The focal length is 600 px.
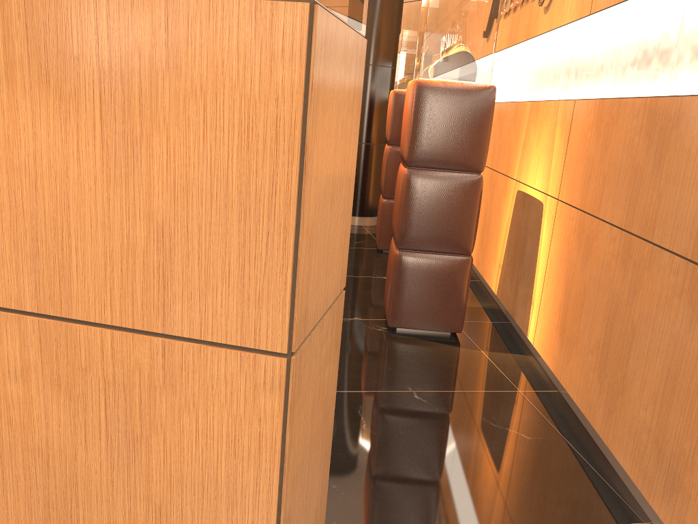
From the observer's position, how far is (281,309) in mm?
922

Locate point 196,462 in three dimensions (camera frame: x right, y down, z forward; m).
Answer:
(-0.26, 0.34, 1.02)

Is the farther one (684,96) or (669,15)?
(669,15)

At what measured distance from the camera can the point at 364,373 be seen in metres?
3.10

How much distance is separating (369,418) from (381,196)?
11.4ft

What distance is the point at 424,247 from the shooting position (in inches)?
140

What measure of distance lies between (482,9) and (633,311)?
1870 mm

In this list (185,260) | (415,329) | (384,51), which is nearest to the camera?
(185,260)

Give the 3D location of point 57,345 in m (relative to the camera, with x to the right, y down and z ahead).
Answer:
(-0.49, 0.14, 1.02)

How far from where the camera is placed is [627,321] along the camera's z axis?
231 cm

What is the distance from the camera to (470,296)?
4.60 metres

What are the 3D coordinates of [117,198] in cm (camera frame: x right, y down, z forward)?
(-36, -10, 93)

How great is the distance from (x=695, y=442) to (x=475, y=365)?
5.09 feet

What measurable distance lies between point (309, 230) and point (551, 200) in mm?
2658

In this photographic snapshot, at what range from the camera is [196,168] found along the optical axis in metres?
0.90

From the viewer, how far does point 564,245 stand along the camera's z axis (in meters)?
3.06

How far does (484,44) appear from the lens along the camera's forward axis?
3.31 m

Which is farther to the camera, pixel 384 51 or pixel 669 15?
pixel 384 51

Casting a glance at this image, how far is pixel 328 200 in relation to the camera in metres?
1.04

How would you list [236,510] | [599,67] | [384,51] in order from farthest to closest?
[384,51] > [599,67] > [236,510]

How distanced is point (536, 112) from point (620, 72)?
3.77 feet

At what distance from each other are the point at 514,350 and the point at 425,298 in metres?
0.61

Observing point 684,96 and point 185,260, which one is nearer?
point 185,260
